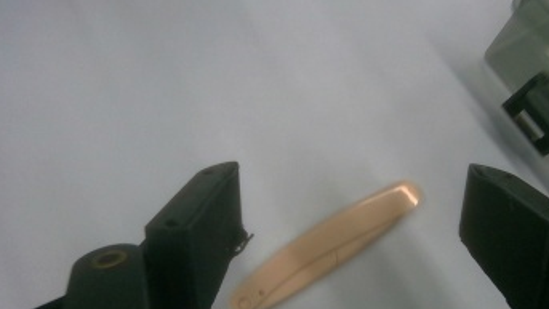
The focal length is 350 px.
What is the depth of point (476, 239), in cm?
8.2
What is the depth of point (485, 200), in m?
0.078
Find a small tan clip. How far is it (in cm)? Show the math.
Pixel: (325, 245)
Endpoints: (233, 308), (415, 186)
Span in the image = sqrt((415 - 233)**2 + (308 - 186)**2) = 219 px
Real span ~ 8.3 cm
Distance from the camera = focal length * real span / span in the image = 350 * 8.3 / 219 = 13.3 cm
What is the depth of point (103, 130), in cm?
14.9
